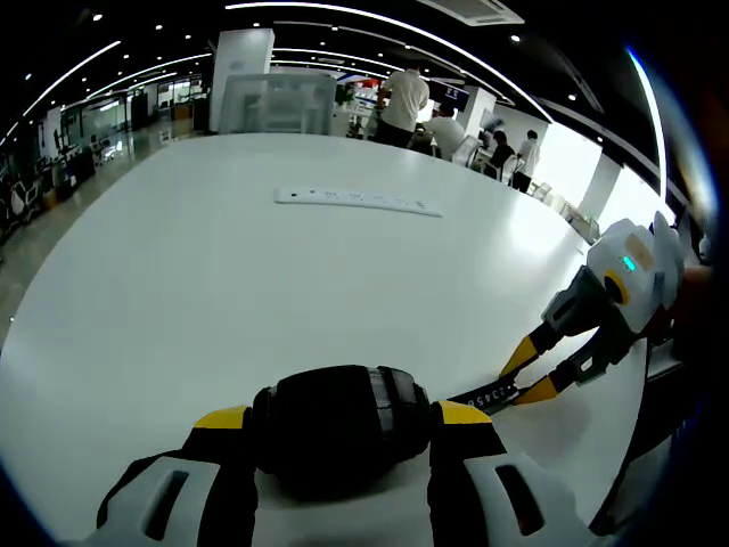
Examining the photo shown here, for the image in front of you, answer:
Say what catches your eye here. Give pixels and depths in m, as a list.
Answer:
- case (340, 431): 0.069 m

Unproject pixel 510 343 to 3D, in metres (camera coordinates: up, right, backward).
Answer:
(-0.061, 0.181, -0.222)

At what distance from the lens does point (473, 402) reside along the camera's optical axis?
15.8 cm

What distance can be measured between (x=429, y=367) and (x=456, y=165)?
96.9 centimetres

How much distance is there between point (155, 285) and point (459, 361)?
0.299 meters

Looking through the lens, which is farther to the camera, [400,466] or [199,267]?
[199,267]

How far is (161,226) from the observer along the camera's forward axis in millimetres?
243

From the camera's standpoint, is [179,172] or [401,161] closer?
[179,172]

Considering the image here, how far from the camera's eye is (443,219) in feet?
1.309

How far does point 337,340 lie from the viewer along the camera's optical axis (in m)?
0.189

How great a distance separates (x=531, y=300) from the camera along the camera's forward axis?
0.953 feet

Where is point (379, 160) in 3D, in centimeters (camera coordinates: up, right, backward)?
(35.5, 8.4, -59.8)

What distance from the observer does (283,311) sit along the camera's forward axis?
0.647 ft

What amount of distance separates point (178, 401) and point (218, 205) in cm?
27.0

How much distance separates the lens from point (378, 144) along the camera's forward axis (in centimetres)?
77.9

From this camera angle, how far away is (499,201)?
0.643 m

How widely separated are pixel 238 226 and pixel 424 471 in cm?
31.0

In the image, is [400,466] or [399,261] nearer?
[400,466]
